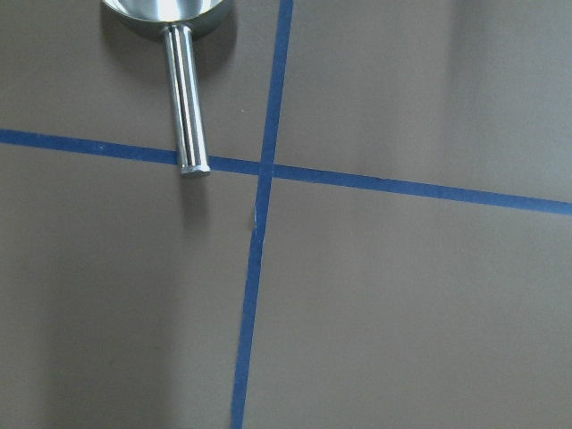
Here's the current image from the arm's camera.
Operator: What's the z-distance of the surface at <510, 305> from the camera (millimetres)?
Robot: ~324mm
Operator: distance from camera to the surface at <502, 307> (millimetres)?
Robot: ~324mm
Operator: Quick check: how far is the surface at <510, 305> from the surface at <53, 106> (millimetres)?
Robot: ~372mm
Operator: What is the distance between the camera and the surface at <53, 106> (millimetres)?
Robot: ~289mm
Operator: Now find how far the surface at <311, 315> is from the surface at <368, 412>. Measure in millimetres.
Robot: ~85mm
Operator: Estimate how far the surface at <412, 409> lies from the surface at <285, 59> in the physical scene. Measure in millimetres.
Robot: ~281mm
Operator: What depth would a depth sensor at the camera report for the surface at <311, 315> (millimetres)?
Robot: ~307mm
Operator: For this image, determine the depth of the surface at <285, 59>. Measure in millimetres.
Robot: ~308mm
